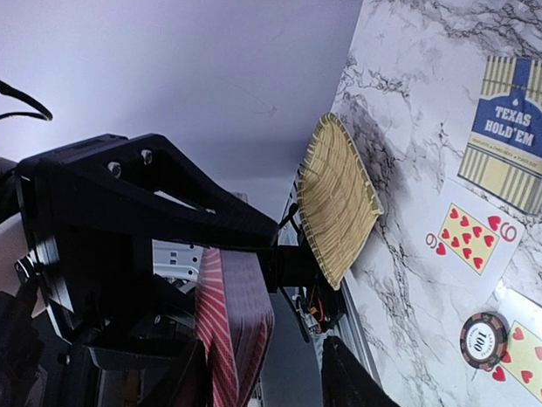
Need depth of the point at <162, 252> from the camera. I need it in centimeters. 38.8 centimeters
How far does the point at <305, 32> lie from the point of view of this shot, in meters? 0.425 meters
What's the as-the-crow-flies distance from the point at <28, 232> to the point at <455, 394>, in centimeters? 28.4 centimeters
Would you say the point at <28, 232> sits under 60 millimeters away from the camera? No
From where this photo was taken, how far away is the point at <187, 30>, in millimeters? 398 millimeters
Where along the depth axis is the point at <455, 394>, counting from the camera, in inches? 6.6 inches
